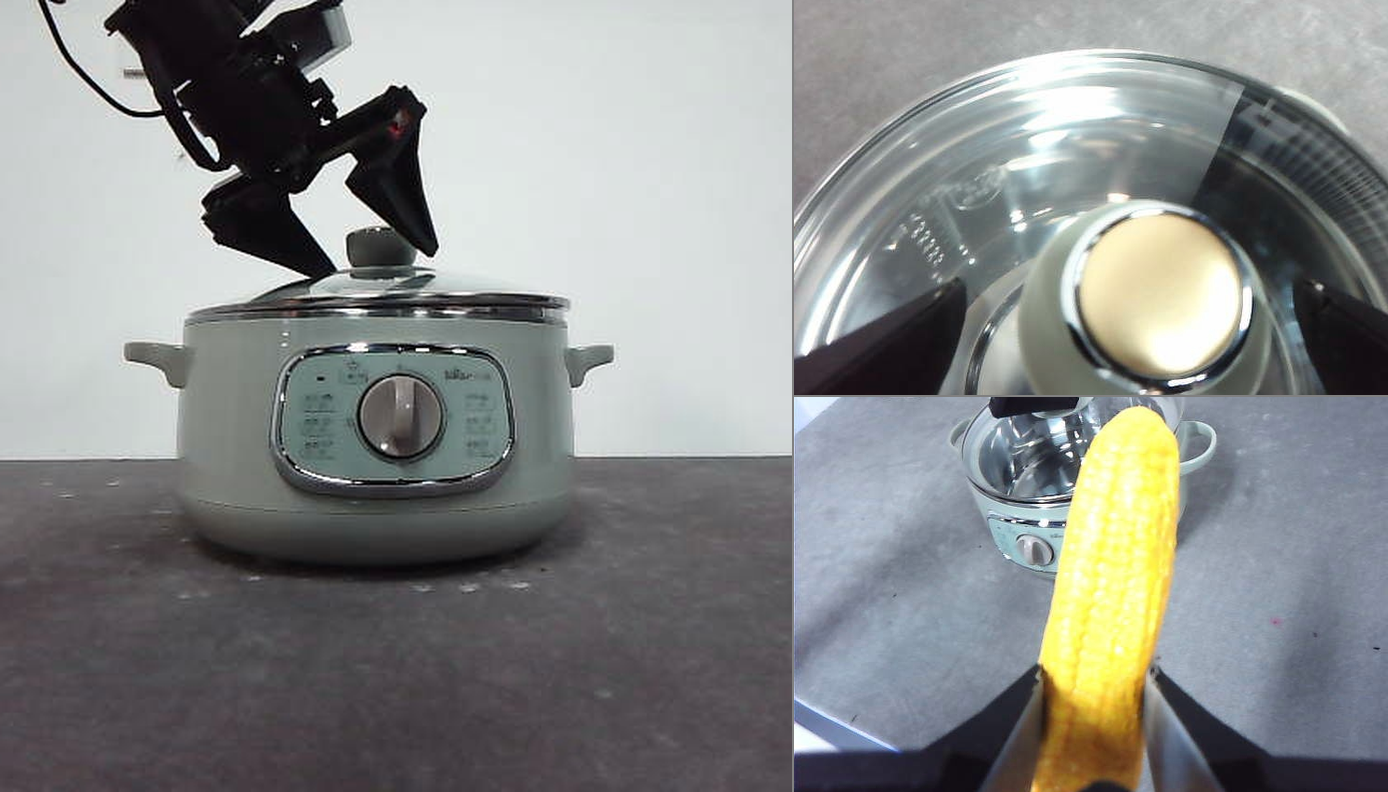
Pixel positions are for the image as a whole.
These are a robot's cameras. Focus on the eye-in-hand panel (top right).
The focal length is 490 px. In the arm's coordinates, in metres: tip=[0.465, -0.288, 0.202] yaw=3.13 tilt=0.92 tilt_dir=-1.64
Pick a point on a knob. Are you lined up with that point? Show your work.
Knob: pixel (1156, 312)
Where the gripper would land if lowered vertically: (1130, 291)
Error right in the image: about 0.005 m
Error up in the image: about -0.009 m
Image right, in the arm's axes = (cos(yaw), sin(yaw)) = (cos(3.13), sin(3.13)) = (-1.000, 0.012)
Image up, in the arm's axes = (-sin(yaw), cos(yaw)) = (-0.012, -1.000)
Move = error right * image right + error up * image up = 0.005 * (-1.000, 0.012) + (-0.009) * (-0.012, -1.000) = (-0.005, 0.009) m
Goal = tip + move = (0.465, -0.288) + (-0.005, 0.009) = (0.460, -0.279) m
Length of the move = sqrt((-0.005)^2 + 0.009^2) = 0.010 m
Lined up (within 0.02 m)? 0.010 < 0.02, so yes
